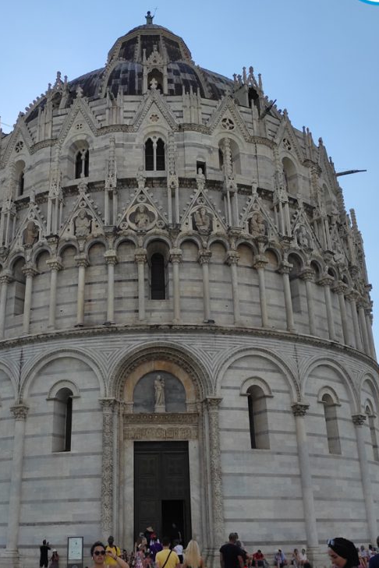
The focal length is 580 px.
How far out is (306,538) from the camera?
2310 centimetres

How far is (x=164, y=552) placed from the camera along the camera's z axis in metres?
11.6

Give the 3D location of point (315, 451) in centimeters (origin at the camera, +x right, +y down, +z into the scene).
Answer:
(550, 733, 2523)

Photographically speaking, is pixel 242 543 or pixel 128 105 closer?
pixel 242 543

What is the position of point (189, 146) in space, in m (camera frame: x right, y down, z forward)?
(-0.03, -6.83, 29.22)

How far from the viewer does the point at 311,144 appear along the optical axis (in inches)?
1364

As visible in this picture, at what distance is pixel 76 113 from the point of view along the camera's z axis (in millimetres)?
30479

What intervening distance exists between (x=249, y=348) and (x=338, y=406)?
5.61 meters

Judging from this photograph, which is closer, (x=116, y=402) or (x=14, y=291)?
(x=116, y=402)

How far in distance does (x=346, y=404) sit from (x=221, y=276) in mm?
8717

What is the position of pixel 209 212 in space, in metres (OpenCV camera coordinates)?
(0.92, -3.35, 27.32)

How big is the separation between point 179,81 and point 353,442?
21.4 meters

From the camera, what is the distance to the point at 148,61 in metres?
31.9

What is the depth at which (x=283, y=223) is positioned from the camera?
2905cm

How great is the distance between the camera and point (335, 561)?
237 inches

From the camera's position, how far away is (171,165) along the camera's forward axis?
91.9 feet

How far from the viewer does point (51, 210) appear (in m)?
27.8

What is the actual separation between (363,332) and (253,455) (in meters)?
12.0

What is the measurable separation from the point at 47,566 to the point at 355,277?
21.7m

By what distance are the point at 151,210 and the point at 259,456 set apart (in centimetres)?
1197

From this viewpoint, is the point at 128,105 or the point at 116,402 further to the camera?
the point at 128,105
